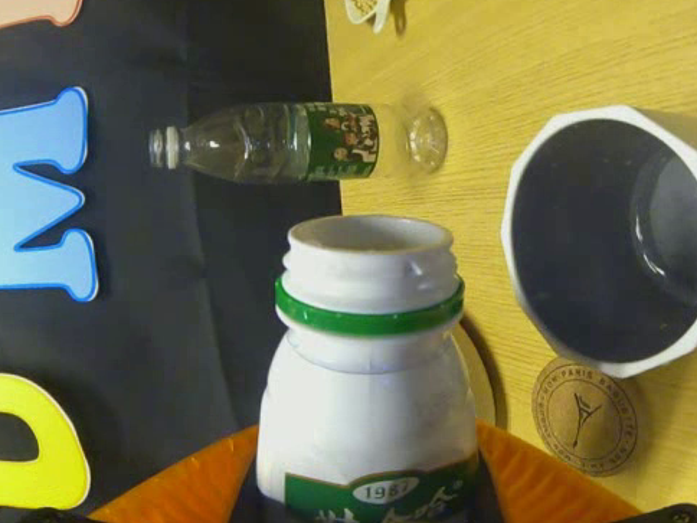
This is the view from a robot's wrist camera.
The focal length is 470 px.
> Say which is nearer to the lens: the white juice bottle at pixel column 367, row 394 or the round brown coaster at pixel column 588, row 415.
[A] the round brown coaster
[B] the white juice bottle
B
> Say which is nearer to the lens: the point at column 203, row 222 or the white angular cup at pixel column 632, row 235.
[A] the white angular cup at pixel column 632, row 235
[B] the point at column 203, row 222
A
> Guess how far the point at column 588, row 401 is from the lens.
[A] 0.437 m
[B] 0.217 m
B
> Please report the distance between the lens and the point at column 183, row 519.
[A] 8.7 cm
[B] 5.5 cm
A
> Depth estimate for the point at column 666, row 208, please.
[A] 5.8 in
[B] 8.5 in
A
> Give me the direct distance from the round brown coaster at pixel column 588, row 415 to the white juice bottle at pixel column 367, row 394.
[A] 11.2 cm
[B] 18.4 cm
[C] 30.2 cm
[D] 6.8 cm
B
